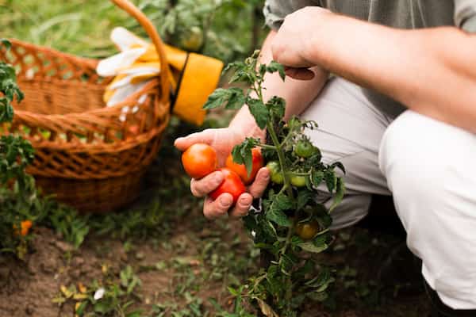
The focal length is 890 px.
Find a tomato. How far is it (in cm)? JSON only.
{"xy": [243, 167], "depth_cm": 131.7}
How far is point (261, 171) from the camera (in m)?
1.280
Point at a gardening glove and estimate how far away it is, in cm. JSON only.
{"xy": [147, 69], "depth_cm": 184.0}
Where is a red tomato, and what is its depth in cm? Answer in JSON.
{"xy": [229, 185], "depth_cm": 129.9}
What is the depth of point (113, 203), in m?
1.854
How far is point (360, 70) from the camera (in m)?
1.194
